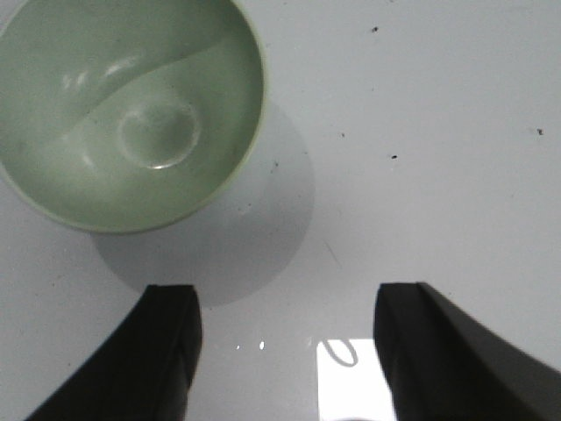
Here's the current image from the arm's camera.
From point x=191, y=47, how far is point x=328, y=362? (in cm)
19.8 cm.
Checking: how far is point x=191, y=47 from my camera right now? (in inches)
10.0 in.
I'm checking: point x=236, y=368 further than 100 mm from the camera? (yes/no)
Yes.
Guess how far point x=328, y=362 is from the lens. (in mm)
245 mm.
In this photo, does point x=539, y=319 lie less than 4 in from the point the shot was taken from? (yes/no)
No.
